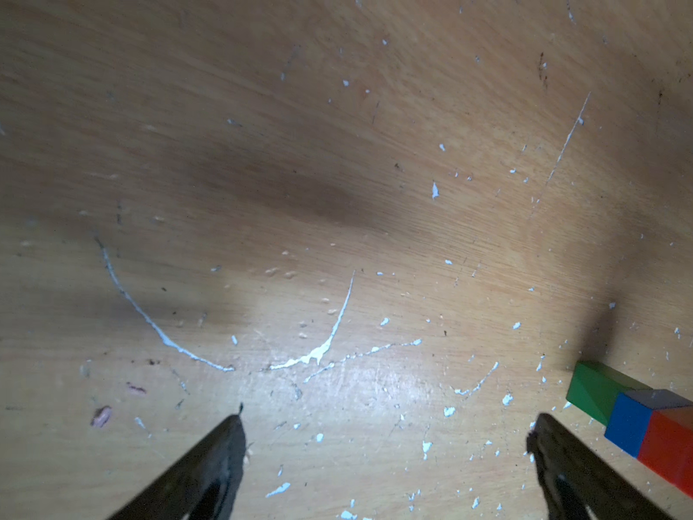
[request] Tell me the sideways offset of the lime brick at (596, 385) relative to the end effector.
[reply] right by 16.1 cm
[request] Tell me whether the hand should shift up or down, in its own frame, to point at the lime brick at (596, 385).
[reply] down
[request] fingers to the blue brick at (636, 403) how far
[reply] around 18.7 cm
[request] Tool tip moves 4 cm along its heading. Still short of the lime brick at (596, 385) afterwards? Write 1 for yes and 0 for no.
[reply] 1
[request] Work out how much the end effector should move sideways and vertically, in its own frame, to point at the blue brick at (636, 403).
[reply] right by 16.1 cm; down by 6.9 cm
